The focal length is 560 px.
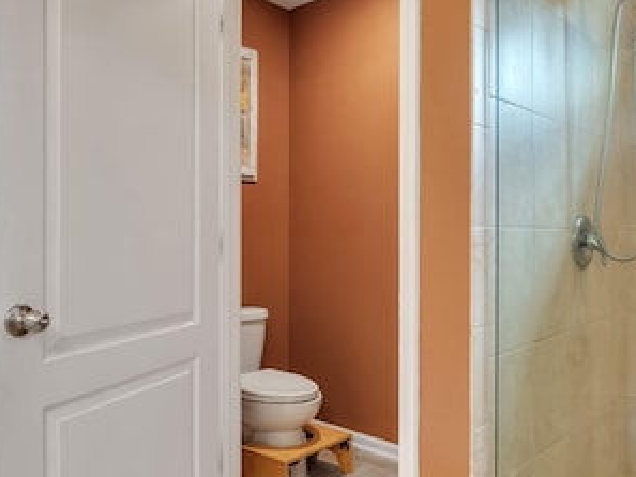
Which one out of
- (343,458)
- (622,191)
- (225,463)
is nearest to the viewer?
(622,191)

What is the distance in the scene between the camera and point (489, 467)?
1285 mm

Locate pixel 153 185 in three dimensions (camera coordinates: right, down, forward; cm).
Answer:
(-45, -15, 168)

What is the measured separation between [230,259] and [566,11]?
1316 mm

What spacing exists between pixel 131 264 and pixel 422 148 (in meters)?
0.84

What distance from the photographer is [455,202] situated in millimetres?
1292

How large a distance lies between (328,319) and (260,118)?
3.88 feet

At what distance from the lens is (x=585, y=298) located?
4.96ft

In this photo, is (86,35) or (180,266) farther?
(180,266)

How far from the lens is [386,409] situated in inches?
111

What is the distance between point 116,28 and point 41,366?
86 cm

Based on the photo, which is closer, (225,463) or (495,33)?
(495,33)

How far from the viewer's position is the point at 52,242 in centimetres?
139

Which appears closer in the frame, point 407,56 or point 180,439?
point 407,56

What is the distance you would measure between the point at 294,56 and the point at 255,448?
2.15m

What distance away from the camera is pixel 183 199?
179 centimetres

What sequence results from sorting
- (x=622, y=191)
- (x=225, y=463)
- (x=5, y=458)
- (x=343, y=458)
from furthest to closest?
(x=343, y=458), (x=225, y=463), (x=622, y=191), (x=5, y=458)

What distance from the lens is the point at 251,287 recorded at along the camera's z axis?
3.14 meters

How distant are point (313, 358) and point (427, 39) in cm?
219

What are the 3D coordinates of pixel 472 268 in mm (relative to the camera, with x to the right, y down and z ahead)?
(368, 71, 1261)

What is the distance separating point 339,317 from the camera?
9.99ft

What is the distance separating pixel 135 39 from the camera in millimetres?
1614

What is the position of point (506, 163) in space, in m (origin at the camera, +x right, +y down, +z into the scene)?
(0.47, -0.18, 1.32)
